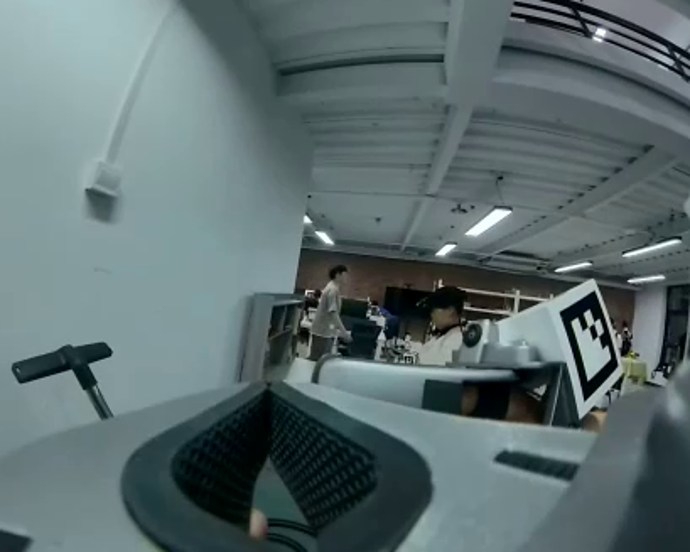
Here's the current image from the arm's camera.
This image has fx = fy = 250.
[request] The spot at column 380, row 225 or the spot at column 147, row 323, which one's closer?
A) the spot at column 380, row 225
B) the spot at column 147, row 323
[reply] B
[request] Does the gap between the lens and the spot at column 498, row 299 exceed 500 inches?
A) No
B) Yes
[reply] A
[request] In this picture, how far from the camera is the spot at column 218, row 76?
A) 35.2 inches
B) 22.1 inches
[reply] A
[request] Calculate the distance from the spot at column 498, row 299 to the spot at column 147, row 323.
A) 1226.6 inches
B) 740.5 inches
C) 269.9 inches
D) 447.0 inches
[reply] C
